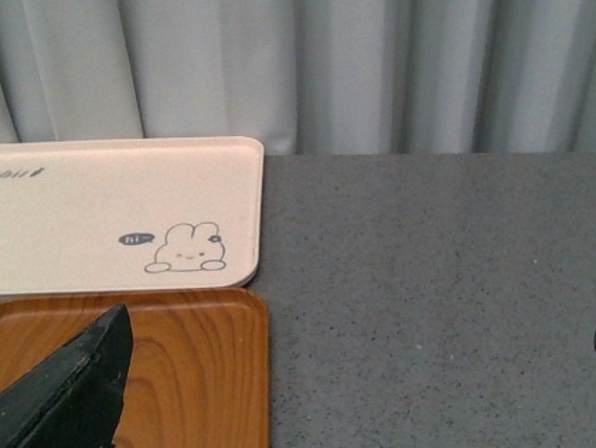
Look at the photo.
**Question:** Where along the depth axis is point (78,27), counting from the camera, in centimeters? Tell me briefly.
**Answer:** Point (78,27) is at a depth of 56.0cm.

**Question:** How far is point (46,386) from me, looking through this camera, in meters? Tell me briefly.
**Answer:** The range from the camera to point (46,386) is 0.079m.

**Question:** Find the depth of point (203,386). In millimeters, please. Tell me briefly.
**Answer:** Seen from the camera, point (203,386) lies at a depth of 380mm.

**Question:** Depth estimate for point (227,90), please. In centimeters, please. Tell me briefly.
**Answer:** The distance from the camera to point (227,90) is 61.7cm.

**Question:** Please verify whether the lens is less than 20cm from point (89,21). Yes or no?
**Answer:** No.

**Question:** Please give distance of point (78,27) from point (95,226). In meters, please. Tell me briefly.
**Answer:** A string stretched from point (78,27) to point (95,226) would measure 0.203m.

